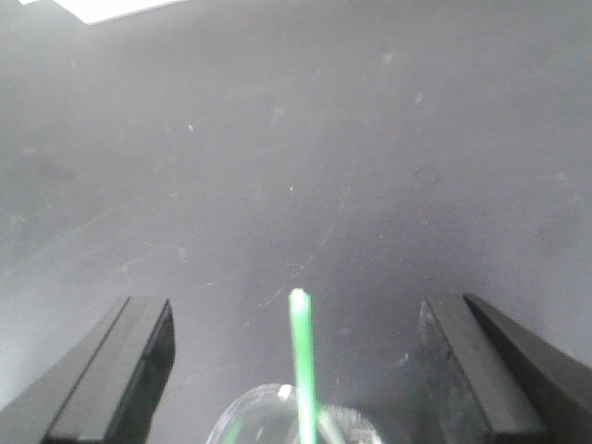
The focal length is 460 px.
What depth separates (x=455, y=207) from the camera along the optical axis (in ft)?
0.650

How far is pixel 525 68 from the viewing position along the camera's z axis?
213 mm

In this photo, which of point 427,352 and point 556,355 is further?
point 427,352

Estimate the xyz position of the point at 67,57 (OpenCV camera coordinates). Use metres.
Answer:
(-0.199, -0.130, 0.401)

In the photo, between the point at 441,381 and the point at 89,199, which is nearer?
the point at 441,381

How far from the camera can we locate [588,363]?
0.512ft

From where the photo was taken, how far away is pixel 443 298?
104 millimetres

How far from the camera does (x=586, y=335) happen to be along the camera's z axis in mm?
159

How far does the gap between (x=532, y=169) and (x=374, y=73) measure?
0.098 metres

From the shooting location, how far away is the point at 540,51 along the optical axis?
21.3cm

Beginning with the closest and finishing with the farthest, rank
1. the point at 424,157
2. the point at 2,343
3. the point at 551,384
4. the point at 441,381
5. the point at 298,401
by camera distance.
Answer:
the point at 551,384 < the point at 441,381 < the point at 298,401 < the point at 424,157 < the point at 2,343

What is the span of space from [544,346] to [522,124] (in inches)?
5.63

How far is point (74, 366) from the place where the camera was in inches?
3.27

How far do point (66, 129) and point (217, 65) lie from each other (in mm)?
136

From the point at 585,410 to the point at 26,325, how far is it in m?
0.298

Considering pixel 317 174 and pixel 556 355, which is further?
pixel 317 174

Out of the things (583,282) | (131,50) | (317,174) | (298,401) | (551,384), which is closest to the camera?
(551,384)

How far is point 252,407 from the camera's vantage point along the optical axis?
7.76 inches

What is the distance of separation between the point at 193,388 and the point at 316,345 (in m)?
0.063

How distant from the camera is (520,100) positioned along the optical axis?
0.679 feet

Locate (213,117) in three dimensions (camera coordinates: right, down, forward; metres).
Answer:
(-0.052, -0.057, 0.288)

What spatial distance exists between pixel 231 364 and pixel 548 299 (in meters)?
0.134

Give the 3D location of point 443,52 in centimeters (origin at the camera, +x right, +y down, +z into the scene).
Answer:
(7.6, -8.0, 23.6)
